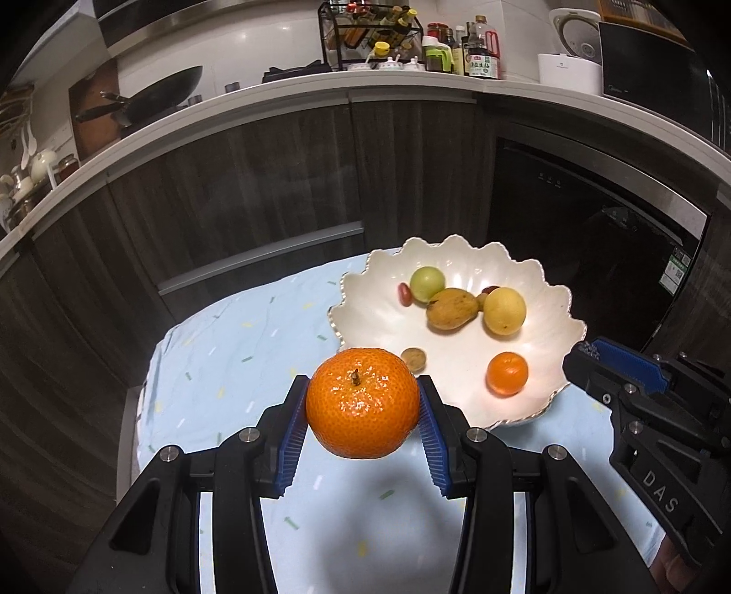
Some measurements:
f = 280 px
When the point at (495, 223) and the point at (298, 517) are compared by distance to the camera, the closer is the point at (298, 517).
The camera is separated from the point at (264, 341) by 14.3 inches.
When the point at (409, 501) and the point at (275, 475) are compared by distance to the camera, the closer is the point at (275, 475).
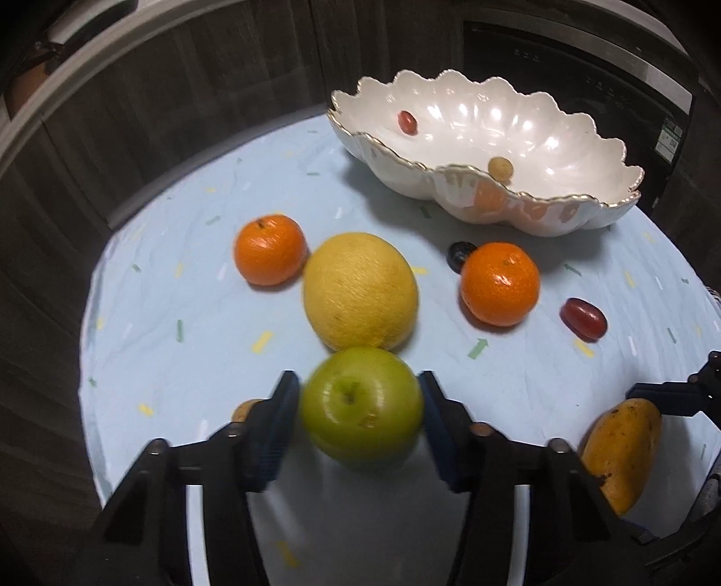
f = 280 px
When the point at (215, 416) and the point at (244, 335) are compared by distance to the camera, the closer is the point at (215, 416).
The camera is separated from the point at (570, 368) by 4.7 inches.
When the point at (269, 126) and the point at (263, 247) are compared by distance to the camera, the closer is the point at (263, 247).
